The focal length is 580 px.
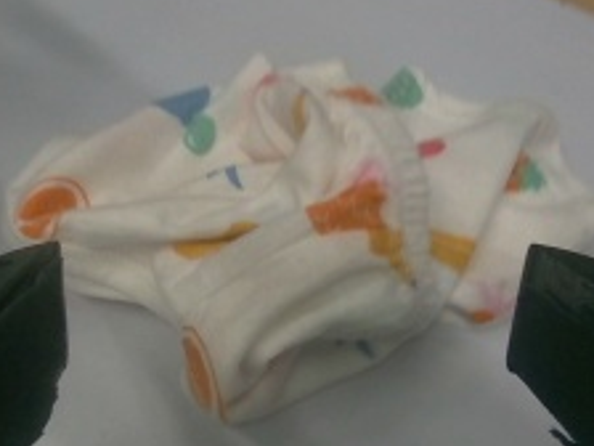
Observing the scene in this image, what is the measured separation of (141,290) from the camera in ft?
0.580

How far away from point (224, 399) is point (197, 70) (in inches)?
6.73

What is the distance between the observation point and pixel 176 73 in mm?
266

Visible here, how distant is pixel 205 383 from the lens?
148mm

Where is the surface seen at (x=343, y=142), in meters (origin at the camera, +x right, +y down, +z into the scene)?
(0.013, -0.023, 0.169)

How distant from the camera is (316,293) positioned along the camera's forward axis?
149mm

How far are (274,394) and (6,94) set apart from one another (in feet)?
0.605

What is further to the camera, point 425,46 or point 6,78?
point 425,46

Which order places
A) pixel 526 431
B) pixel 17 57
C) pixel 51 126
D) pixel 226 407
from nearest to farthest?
pixel 226 407
pixel 526 431
pixel 51 126
pixel 17 57

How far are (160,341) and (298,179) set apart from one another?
0.070 m

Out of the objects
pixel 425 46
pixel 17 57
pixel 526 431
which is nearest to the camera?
pixel 526 431

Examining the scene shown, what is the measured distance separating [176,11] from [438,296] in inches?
7.95

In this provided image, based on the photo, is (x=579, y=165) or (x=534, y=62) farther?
(x=534, y=62)

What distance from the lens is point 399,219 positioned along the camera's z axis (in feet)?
0.535

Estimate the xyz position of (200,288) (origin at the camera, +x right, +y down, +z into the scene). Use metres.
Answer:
(-0.026, 0.018, 0.154)

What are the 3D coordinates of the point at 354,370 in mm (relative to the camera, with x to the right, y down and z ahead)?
(17, 46, 182)

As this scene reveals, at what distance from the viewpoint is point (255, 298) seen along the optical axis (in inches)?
5.76

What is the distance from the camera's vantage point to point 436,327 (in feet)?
0.642

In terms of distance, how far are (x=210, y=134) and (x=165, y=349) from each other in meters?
0.079

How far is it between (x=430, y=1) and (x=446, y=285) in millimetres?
187

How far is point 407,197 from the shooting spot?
167 millimetres

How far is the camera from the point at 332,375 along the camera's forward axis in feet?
0.588

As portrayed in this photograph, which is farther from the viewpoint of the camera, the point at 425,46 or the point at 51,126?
the point at 425,46
